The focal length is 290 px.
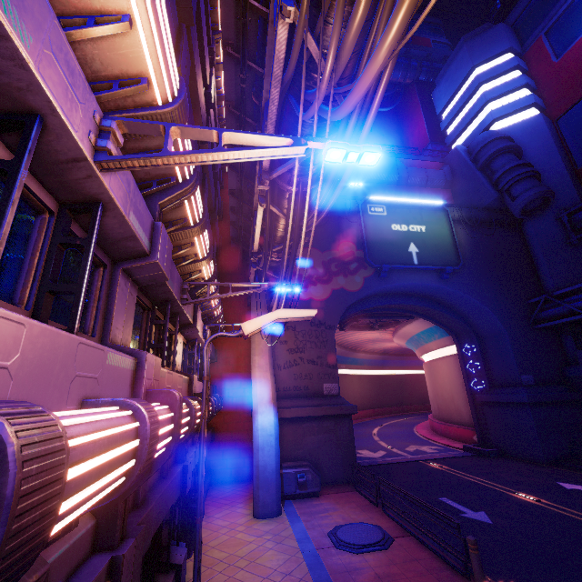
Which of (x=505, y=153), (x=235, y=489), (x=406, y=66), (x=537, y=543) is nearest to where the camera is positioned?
(x=537, y=543)

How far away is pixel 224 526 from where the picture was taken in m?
11.3

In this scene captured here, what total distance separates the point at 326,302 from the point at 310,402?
6474 millimetres

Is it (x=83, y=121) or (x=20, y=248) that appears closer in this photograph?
(x=83, y=121)

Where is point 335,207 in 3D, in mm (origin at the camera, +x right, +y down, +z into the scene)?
(3349, -6317, 22094)

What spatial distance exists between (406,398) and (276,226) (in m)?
60.9

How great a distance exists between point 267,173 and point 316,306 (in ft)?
40.4

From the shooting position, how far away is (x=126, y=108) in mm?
4023

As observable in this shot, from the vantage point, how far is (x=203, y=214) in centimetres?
723

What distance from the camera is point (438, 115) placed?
3622 cm

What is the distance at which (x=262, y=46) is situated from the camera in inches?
334

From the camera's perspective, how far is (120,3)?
304 centimetres

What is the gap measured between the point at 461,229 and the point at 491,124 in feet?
44.5

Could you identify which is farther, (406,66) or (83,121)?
(406,66)

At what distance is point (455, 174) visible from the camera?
27.5 meters

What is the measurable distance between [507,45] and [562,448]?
3681 centimetres

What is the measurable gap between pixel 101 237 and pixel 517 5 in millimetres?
45985

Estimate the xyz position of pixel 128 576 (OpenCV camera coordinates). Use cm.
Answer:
(-208, 366, 372)

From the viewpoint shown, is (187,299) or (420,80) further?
(420,80)

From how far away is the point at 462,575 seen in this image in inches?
303

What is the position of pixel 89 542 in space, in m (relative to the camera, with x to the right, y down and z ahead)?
(-2.47, 3.08, 3.57)

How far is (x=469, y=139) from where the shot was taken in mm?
31047

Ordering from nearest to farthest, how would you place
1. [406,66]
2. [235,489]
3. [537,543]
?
[537,543] → [235,489] → [406,66]
